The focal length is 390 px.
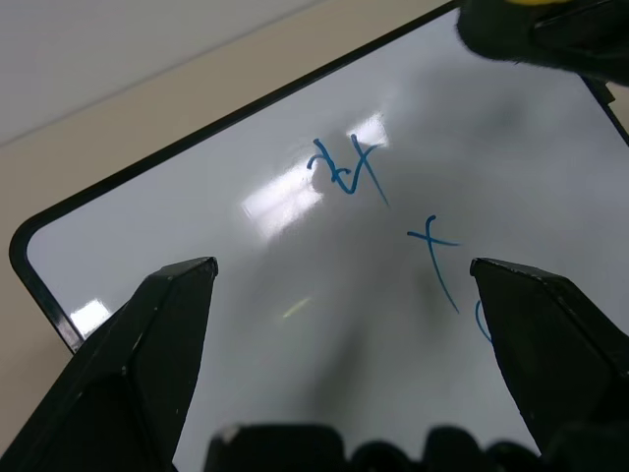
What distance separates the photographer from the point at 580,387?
0.065 metres

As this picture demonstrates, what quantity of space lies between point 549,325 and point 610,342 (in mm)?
10

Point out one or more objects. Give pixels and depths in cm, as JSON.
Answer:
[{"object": "drawings", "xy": [346, 170], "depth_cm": 19.4}]

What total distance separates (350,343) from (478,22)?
0.125m

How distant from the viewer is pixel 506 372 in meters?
0.086

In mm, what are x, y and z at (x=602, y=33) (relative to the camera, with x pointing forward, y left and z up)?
(94, -71, 50)

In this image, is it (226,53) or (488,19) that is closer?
(488,19)

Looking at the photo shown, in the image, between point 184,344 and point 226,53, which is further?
point 226,53

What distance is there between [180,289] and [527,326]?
7.0 centimetres

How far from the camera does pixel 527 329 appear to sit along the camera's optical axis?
7.9cm

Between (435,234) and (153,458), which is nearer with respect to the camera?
(153,458)

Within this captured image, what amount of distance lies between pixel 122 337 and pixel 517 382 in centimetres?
7.8

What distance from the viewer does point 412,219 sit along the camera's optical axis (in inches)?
7.67

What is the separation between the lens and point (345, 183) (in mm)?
191

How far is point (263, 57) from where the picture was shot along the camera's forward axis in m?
0.237

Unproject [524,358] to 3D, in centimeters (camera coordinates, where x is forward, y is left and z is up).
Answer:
(7.9, -4.3, -2.5)

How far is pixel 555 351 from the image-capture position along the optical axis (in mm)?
70

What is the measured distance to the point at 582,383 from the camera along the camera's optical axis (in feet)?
0.212
